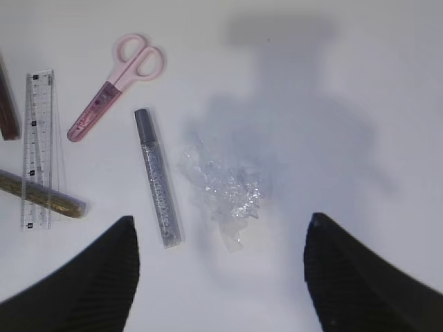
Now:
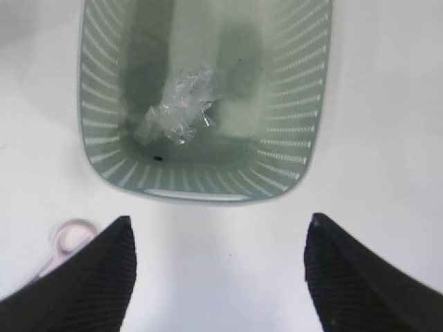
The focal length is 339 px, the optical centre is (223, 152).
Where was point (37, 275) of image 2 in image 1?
[110, 76]
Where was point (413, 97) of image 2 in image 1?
out of view
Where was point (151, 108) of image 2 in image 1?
out of view
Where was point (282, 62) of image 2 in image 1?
out of view
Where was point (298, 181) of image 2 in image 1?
out of view
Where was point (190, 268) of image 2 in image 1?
[232, 51]
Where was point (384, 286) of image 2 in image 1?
on the gripper
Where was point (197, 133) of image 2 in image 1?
out of view
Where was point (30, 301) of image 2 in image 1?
on the gripper
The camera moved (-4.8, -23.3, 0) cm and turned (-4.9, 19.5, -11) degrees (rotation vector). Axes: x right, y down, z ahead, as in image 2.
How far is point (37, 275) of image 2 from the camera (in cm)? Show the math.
Match in image 1: (110, 76)
Lens distortion: small
Without the rotation = (110, 76) rotated by (4.9, -19.5, 11) degrees = (-21, -11)
Parallax in y = -11 - 275 = -286 px
Pixels from centre = -11 - 152 = -163 px
Depth = (focal length * move down - pixels from centre * move ahead) / parallax = (339 * (-23.3) - (-163) * 0) / (-286) = (-7898.7 - 0) / (-286) = -7898.7 / (-286) = 27.6 cm
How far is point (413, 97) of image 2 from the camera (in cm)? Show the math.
Match in image 1: out of view, so can't triangulate
Depth by eye: about 33.9 cm
